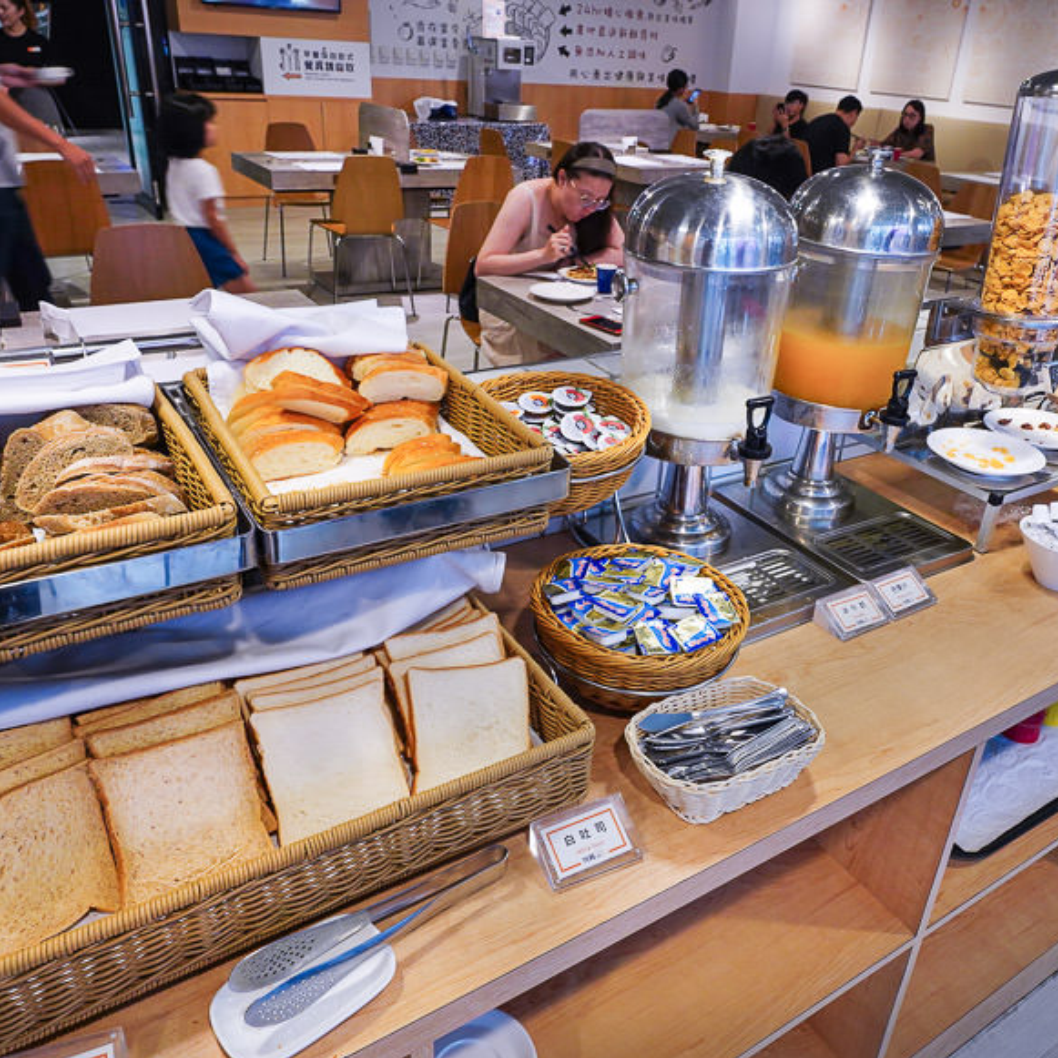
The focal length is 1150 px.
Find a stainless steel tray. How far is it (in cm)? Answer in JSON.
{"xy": [22, 600], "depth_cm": 81.3}
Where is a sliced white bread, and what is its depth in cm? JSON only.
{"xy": [22, 867], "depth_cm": 90.9}
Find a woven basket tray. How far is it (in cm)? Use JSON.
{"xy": [215, 898], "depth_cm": 87.1}
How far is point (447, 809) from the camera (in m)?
0.978
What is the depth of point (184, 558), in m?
0.869
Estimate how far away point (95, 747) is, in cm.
96.6
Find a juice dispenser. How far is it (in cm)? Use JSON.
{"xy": [705, 337], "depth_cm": 147.4}
